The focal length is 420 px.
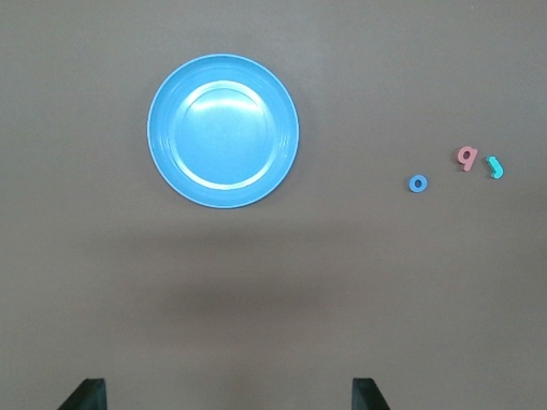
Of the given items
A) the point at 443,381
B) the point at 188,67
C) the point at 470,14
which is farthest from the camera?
the point at 443,381

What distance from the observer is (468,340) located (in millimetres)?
650

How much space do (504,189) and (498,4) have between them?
0.812 feet

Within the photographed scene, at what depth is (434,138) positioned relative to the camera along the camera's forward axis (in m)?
0.595

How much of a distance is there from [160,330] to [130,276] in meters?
0.094

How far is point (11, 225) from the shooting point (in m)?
0.570

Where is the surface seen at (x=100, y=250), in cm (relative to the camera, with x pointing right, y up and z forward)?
(-24.9, -6.6, 58.4)

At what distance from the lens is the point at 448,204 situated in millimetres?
612

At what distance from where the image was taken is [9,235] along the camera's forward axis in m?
0.572

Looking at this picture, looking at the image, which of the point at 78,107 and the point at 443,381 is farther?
the point at 443,381

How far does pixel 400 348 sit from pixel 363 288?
0.119 meters

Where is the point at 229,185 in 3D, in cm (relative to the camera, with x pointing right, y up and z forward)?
(-6.1, 2.7, 57.5)

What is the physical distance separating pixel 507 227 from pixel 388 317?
22.0cm

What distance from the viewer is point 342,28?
1.842 ft

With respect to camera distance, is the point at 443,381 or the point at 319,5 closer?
the point at 319,5

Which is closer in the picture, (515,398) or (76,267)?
(76,267)

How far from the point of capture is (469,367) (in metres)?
0.658

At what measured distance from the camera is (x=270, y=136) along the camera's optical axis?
22.42 inches

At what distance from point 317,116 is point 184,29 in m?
0.208

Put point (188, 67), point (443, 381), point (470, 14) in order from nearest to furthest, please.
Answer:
point (188, 67) → point (470, 14) → point (443, 381)

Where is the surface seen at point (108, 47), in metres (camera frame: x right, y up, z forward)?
(-0.215, 0.204, 0.543)

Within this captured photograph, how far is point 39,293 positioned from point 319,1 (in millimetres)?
563

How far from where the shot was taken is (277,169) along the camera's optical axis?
57.0cm
